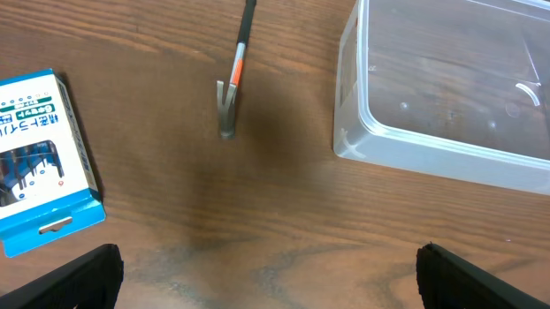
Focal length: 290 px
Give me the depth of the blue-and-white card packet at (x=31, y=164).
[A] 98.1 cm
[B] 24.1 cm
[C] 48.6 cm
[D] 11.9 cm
[B]
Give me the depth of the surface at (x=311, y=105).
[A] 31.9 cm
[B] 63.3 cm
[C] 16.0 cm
[A]
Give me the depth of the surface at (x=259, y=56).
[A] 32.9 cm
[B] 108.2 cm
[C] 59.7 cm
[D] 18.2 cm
[A]
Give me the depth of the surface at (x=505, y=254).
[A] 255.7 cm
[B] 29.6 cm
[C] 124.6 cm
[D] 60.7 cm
[B]
